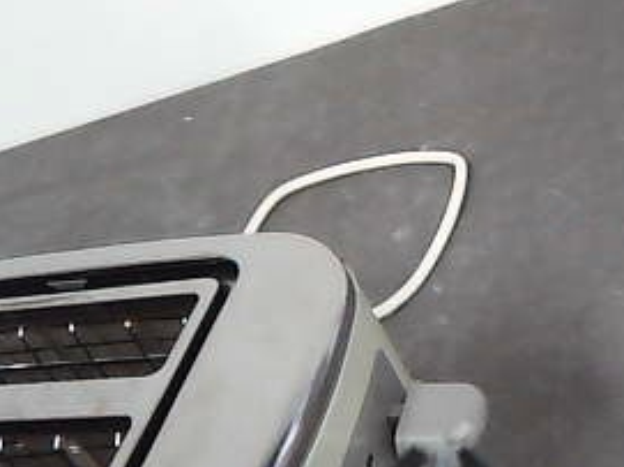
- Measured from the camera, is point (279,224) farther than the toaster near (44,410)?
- Yes.
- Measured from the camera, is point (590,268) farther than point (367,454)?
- Yes.
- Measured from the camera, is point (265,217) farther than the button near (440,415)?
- Yes.
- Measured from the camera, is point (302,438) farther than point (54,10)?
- No.
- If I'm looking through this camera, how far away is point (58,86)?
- 896 mm.
